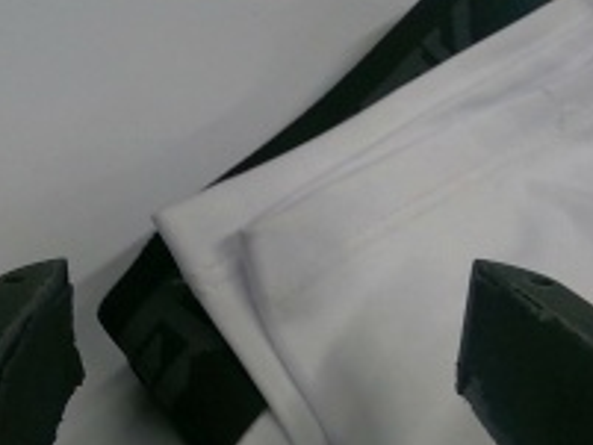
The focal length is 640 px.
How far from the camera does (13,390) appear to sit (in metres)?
0.068

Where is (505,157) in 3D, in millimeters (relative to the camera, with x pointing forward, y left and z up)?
(164, -50, 15)

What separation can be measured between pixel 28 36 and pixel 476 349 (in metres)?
0.150

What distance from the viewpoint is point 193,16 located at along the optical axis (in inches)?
7.76

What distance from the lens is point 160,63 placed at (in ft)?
0.594

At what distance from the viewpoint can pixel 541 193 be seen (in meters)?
0.161

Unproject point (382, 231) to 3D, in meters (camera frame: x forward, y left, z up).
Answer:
(0.136, -0.017, -0.002)

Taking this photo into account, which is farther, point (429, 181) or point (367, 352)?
point (429, 181)

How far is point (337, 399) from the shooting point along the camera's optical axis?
10.3 centimetres

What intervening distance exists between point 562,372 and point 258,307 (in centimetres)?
3.9

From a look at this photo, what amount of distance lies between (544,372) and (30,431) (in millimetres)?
63

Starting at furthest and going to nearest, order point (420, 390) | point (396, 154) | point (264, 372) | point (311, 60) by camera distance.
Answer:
point (311, 60) > point (396, 154) > point (420, 390) > point (264, 372)

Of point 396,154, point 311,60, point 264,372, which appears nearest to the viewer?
point 264,372

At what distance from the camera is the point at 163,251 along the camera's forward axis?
0.094 metres

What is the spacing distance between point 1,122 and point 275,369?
110 millimetres

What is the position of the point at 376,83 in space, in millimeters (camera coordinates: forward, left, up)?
(170, -20, 35)

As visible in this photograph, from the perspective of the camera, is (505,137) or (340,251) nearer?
(340,251)

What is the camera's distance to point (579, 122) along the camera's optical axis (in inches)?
7.06

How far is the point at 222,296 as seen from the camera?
0.292ft

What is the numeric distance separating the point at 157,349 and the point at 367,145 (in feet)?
0.232

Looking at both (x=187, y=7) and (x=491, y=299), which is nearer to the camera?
(x=491, y=299)

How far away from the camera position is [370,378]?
110mm

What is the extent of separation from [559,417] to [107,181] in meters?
0.111
